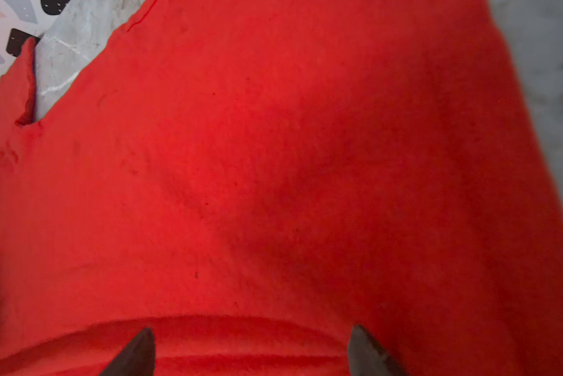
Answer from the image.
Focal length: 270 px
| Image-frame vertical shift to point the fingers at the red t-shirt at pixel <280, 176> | Up. |
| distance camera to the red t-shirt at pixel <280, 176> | 12.0 centimeters. |
